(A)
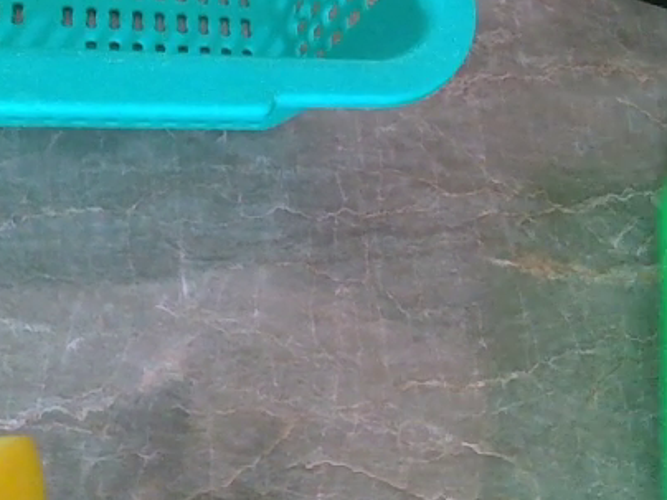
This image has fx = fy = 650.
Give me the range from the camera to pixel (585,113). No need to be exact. 0.32 metres.
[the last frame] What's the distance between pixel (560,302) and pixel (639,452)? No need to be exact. 0.07 metres.
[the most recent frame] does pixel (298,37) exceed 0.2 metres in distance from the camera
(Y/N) Y.
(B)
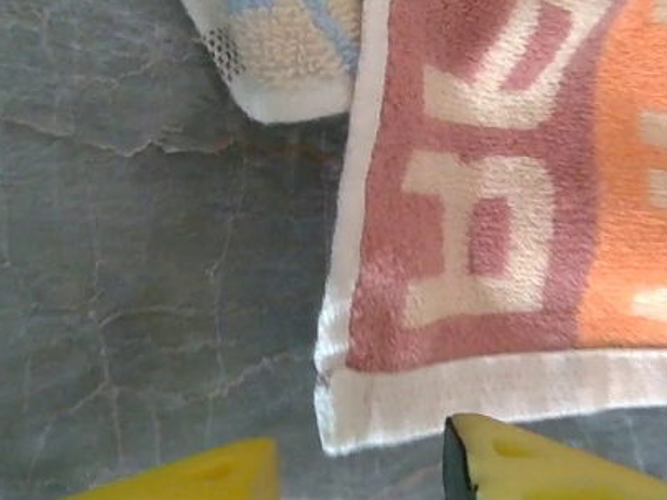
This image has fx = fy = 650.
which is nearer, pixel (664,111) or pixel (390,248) Pixel (390,248).
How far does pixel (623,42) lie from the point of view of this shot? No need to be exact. 0.14 metres.
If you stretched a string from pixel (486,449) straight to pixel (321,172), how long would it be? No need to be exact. 0.07 metres.
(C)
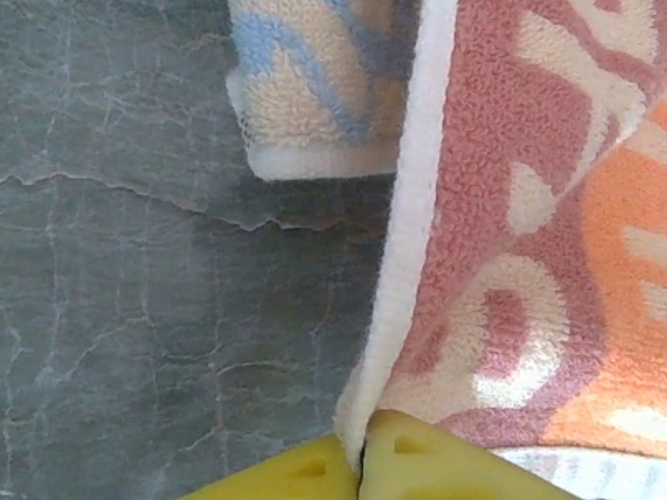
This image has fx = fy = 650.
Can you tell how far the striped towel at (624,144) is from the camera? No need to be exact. 0.14 metres.
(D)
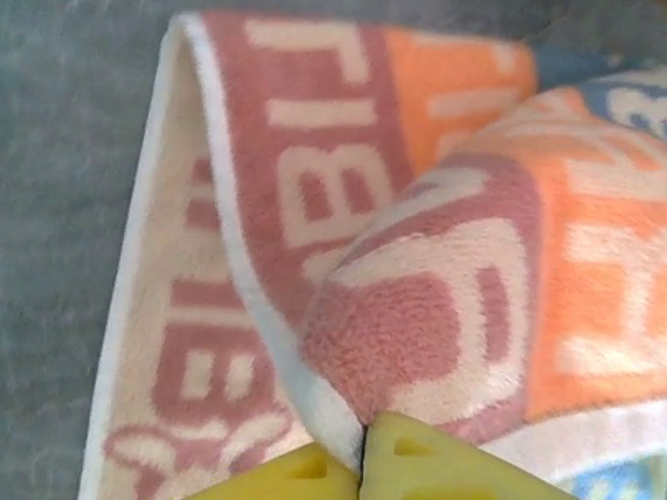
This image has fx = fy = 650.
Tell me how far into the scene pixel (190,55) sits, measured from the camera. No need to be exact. 0.22 metres.
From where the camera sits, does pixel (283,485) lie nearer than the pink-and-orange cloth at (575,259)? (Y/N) Y.
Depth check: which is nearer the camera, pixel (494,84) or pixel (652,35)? Pixel (494,84).
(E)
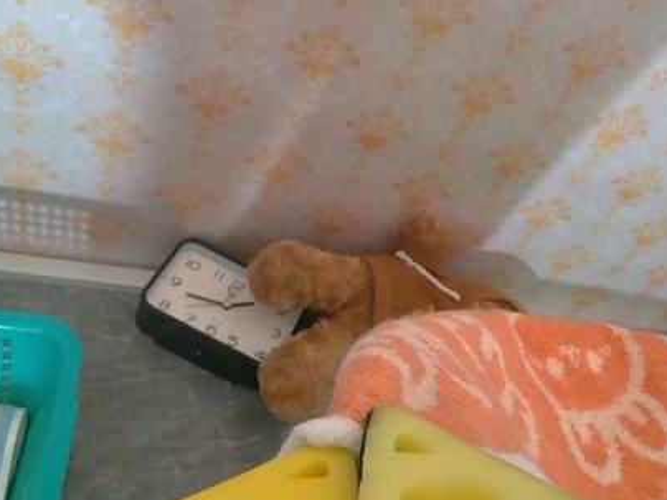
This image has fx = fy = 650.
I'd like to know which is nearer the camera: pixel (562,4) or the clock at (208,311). Pixel (562,4).
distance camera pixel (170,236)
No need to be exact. 0.65 metres.
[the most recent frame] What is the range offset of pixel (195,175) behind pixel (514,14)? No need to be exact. 0.11 metres.
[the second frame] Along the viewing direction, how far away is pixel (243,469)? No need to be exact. 0.08 metres.
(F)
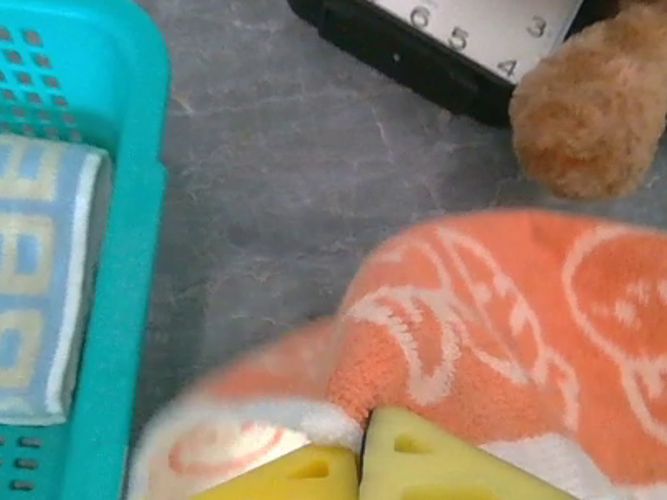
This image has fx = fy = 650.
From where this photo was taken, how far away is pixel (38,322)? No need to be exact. 0.28 metres.
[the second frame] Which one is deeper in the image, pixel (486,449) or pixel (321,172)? Pixel (321,172).
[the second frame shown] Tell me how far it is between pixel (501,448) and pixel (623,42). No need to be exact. 0.10 metres.
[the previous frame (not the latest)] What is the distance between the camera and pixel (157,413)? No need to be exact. 0.58 metres.
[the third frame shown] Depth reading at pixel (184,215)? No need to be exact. 0.15 metres.
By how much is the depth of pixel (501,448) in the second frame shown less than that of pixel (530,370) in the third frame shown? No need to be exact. 0.05 metres.
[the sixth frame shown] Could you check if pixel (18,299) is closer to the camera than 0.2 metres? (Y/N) N.
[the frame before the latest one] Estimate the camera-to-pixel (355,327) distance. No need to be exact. 0.62 metres.
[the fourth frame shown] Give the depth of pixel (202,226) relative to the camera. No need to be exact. 0.22 metres.
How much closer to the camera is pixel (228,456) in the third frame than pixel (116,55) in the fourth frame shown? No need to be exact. 0.06 metres.
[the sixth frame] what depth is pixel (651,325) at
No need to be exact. 0.18 metres.
